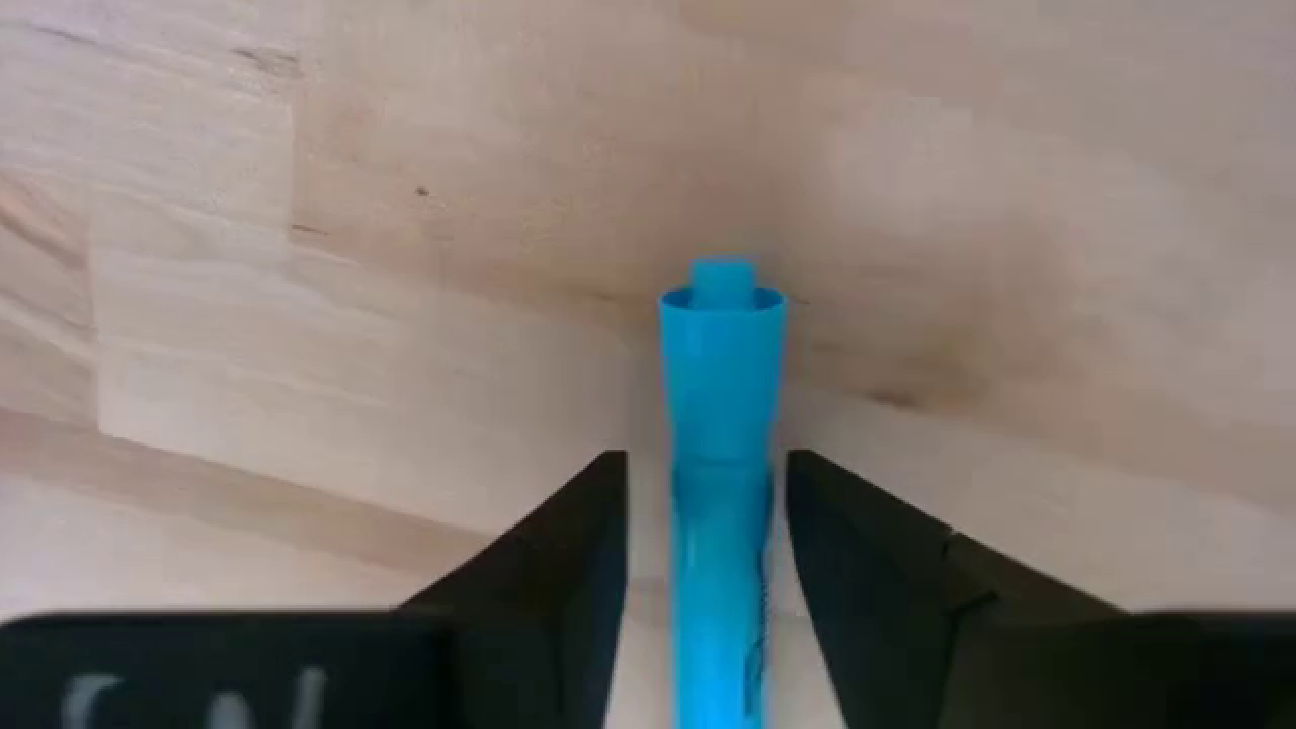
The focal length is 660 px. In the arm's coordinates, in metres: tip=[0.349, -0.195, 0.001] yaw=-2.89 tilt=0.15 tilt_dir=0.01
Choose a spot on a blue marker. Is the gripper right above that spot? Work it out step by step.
Blue marker: pixel (717, 438)
Where the gripper would land: (713, 484)
Offset right in the image ≈ 0.001 m
Offset up in the image ≈ 0.011 m
Image right, in the arm's axes = (cos(yaw), sin(yaw)) = (cos(-2.89), sin(-2.89)) = (-0.969, -0.249)
Image up, in the arm's axes = (-sin(yaw), cos(yaw)) = (0.249, -0.969)
Move = offset right * image right + offset up * image up = 0.001 * (-0.969, -0.249) + 0.011 * (0.249, -0.969) = (0.002, -0.011) m
Goal = tip + move = (0.349, -0.195) + (0.002, -0.011) = (0.351, -0.206) m
Distance to move = sqrt(0.002^2 + (-0.011)^2) = 0.011 m
Lined up (within 0.02 m)? 0.011 < 0.02, so yes
